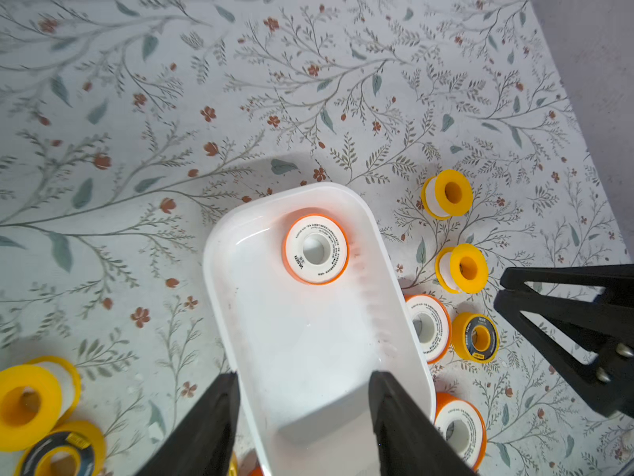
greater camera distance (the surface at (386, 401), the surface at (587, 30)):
The surface at (587, 30).
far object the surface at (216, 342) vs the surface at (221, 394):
The surface at (216, 342).
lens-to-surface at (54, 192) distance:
24.5 centimeters.
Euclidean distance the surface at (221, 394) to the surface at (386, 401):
4.9 centimeters.
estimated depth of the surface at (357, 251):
28.7 centimeters.
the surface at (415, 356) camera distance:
25.4 centimeters.
